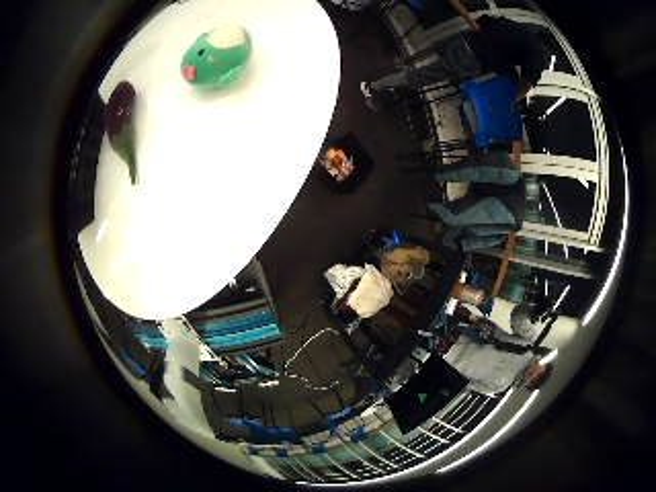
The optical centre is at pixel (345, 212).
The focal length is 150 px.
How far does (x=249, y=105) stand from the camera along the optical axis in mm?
206

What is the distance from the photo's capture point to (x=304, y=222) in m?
1.03

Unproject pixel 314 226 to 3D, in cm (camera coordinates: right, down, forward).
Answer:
(-22.4, 13.7, 107.0)

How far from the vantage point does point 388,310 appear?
1195 mm

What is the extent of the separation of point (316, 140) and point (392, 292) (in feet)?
4.07

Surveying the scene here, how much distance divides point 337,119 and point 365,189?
61.2 cm

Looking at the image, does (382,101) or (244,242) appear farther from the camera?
(382,101)

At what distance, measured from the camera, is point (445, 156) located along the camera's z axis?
4.621 ft

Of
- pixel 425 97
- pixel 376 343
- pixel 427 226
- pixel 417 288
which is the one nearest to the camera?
pixel 376 343

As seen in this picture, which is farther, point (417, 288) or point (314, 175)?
point (417, 288)

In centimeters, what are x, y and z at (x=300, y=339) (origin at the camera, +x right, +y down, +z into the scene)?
(-41.3, 118.8, 106.3)

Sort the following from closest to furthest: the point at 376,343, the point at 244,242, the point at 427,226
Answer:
the point at 244,242 < the point at 376,343 < the point at 427,226

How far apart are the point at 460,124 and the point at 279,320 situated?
3.06 m

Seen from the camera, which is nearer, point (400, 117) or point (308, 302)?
point (308, 302)

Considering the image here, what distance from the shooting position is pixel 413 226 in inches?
65.53

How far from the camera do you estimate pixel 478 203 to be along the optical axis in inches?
31.14

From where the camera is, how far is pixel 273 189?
24.8 centimetres

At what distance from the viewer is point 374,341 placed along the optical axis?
93.7 cm

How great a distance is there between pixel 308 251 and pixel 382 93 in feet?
5.21

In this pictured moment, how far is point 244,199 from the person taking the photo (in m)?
0.23

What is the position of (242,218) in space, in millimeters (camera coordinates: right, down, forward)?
(-174, 19, 226)

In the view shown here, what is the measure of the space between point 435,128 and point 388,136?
2.270ft

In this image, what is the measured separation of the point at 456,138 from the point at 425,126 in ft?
1.87
